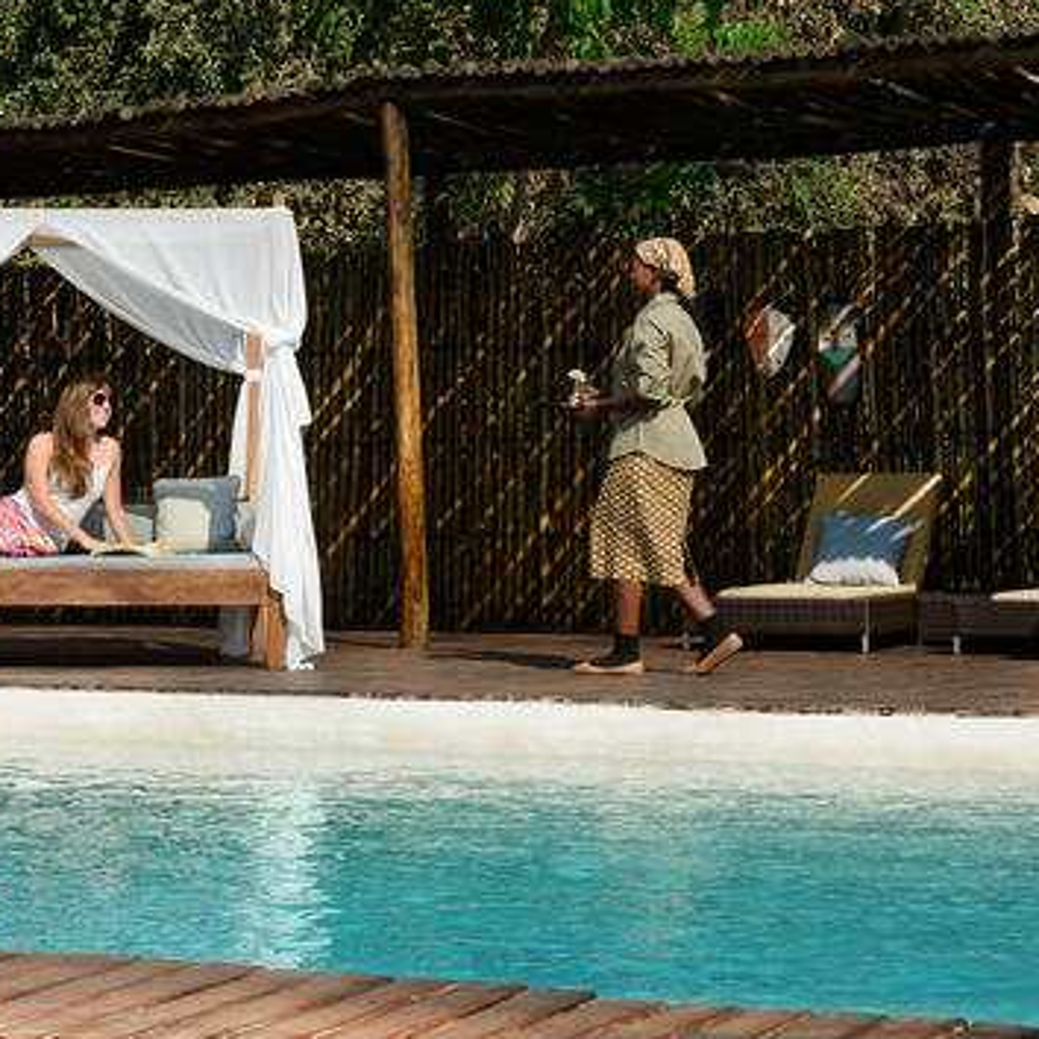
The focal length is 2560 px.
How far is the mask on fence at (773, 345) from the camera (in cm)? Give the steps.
Edges: (769, 304), (769, 378)
Actual size ≈ 33.2 cm
Size in pixels = 378 - 304 = 74 px
Distance = focal length * actual size / size in pixels = 2560 * 33.2 / 74 = 1148.5 cm
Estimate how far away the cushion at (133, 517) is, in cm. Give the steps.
Edges: (82, 523), (156, 525)
Actual size ≈ 30.8 cm
Size in pixels = sqrt((156 - 82)^2 + (525 - 523)^2) = 74 px
Distance = focal length * actual size / size in pixels = 2560 * 30.8 / 74 = 1065.5 cm
